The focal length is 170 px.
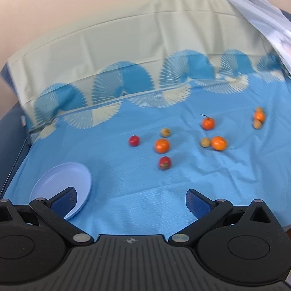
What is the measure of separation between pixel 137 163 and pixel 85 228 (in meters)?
0.20

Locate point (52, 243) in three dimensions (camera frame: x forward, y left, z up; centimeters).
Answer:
(4.7, 3.3, -3.6)

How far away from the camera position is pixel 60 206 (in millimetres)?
97

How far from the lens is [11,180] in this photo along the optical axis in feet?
1.47

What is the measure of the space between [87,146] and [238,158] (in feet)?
1.45

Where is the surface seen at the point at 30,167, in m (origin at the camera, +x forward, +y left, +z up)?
(0.488, 0.404, -0.077)

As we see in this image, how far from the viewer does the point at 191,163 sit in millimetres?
383

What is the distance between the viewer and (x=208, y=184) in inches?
13.05

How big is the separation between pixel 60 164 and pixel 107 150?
0.15m

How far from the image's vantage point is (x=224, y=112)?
50.5 cm

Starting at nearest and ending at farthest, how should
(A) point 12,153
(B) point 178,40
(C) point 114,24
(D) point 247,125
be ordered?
(D) point 247,125 < (A) point 12,153 < (C) point 114,24 < (B) point 178,40

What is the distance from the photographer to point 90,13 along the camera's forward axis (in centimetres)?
51.5

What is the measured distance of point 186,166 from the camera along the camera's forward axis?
0.38m

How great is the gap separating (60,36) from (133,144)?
1.812 feet

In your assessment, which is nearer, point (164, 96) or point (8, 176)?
point (8, 176)

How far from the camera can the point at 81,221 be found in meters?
0.32

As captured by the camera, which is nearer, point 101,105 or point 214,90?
point 214,90
